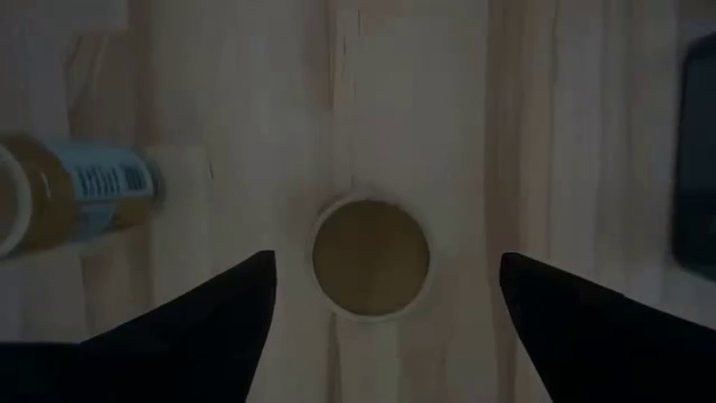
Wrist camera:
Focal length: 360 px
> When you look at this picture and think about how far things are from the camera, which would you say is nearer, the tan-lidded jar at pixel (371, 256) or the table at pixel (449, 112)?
the tan-lidded jar
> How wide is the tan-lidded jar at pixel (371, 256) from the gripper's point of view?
5.2 cm
